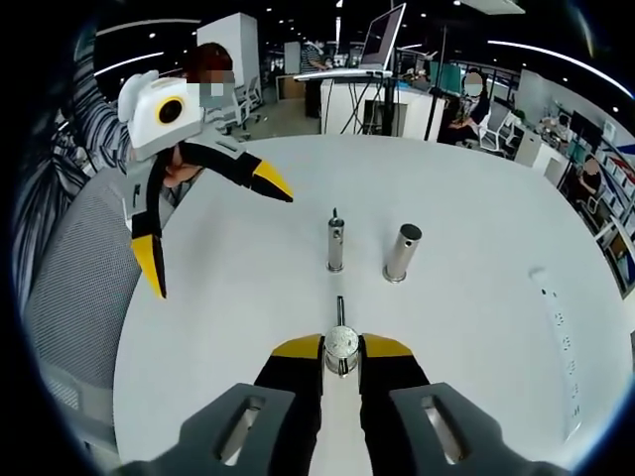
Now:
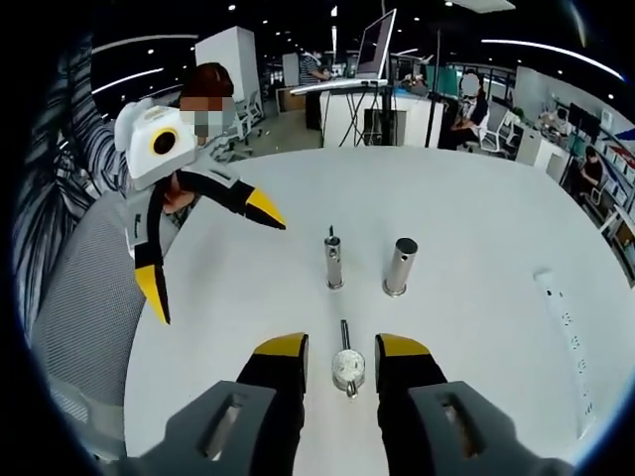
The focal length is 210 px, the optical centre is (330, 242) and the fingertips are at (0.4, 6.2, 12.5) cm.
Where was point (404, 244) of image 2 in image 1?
[408, 230]
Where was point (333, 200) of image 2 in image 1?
[336, 184]
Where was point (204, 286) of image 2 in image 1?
[202, 262]
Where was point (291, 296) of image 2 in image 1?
[290, 277]
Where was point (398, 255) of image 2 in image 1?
[402, 240]
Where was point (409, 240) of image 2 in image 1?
[413, 226]
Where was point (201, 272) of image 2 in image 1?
[200, 248]
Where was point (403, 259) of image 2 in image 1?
[407, 245]
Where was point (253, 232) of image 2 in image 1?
[256, 209]
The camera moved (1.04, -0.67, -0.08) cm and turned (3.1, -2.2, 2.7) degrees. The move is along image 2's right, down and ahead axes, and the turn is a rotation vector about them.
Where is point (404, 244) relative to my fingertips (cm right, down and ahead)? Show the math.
Match in image 1: (408, 230)
Lens distortion: small
Corrected for the turn = (408, 230) rotated by (-3.1, 2.2, -2.7) degrees = (417, 237)
Parallax in x = 417 - 404 = 13 px
Pixels from centre = 417 - 330 = 87 px
Depth = (focal length · move right - pixels from centre · move ahead) / parallax = (210 · 1.04 - 87 · (-0.08)) / 13 = (218.4 - (-6.96)) / 13 = 225.36 / 13 = 17.3 cm
Right of the camera ≈ 6.3 cm
Down from the camera ≈ 0.2 cm
Offset = (right, down, depth) - fingertips = (6.3, 0.2, 17.3) - (0.4, 6.2, 12.5) = (5.9, -6.0, 4.8) cm
Between the fingers? no
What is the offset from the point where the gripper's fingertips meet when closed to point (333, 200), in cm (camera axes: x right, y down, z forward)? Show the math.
Match in image 1: (336, 184)
Lens distortion: small
Corrected for the turn = (336, 184) rotated by (-3.1, 2.2, -2.7) degrees = (342, 196)
Parallax in x = 342 - 333 = 9 px, too small to triangulate
Estimated depth ≈ 32.9 cm
Right of the camera = (x - centre x) · depth / focal length = (333 - 330) · 32.9 / 210 = 0.5 cm
Down from the camera = (y - centre y) · depth / focal length = (200 - 242) · 32.9 / 210 = -6.6 cm
Offset = (right, down, depth) - fingertips = (0.5, -6.6, 32.9) - (0.4, 6.2, 12.5) = (0.1, -12.8, 20.4) cm
Between the fingers? no
